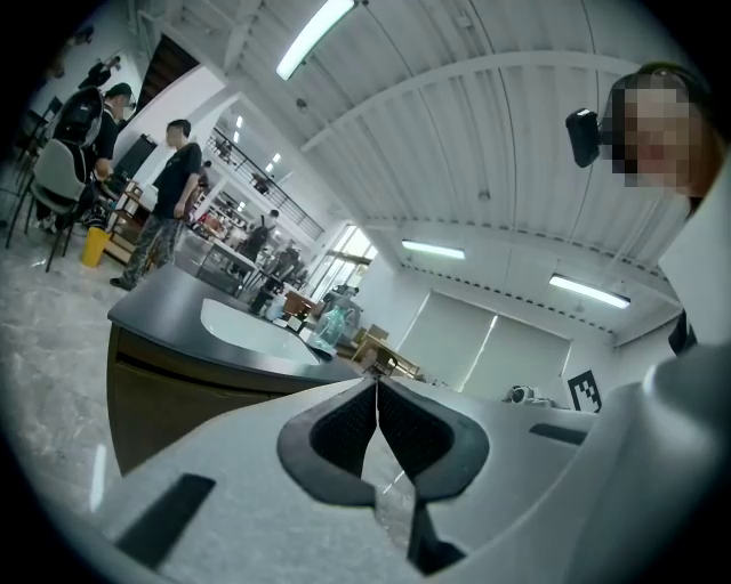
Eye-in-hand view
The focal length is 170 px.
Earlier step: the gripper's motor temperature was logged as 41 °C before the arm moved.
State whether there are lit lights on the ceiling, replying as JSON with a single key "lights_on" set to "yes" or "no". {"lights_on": "yes"}
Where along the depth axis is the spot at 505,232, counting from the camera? Around 1.91 m
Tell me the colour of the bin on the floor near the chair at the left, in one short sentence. The bin is yellow.
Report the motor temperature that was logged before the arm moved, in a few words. 41 °C
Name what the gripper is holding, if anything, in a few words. Nothing; it's empty.
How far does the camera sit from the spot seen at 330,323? Around 0.81 m
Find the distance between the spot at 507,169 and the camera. Around 1.23 m
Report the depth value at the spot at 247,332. Around 0.52 m
